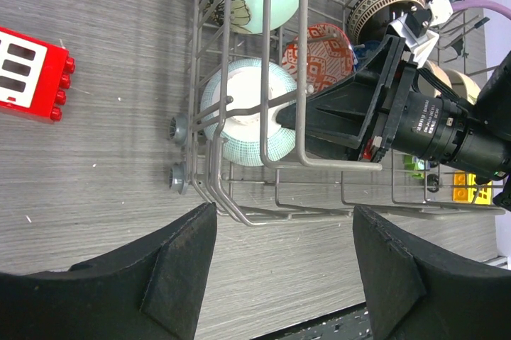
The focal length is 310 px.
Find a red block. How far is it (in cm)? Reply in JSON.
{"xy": [30, 64], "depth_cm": 25.2}
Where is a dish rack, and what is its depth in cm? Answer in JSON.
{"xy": [400, 196], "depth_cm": 55.4}
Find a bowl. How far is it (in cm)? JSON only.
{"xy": [241, 21], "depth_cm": 31.4}
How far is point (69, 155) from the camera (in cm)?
29.0
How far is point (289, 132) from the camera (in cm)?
29.2
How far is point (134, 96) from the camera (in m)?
0.324
